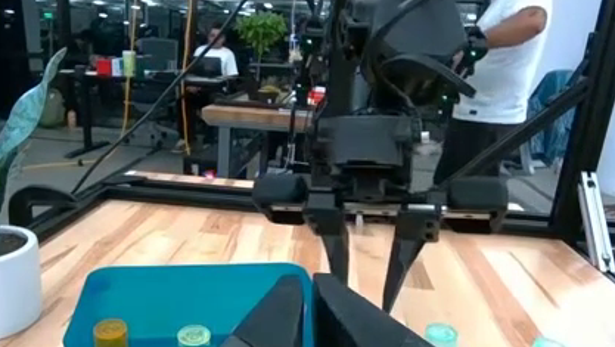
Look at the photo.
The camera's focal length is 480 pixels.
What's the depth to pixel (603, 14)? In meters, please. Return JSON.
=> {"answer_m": 0.70}
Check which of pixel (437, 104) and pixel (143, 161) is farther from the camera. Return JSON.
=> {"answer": "pixel (143, 161)"}
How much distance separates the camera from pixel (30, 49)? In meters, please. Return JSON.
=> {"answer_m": 4.23}
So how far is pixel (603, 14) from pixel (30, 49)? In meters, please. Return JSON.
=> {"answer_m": 4.68}
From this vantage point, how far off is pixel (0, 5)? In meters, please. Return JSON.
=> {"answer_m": 4.16}
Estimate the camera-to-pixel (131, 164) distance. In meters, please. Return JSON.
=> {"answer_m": 3.53}
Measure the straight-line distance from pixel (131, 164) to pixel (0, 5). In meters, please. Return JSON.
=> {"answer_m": 2.11}
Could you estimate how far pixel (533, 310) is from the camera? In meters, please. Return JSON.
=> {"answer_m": 0.53}
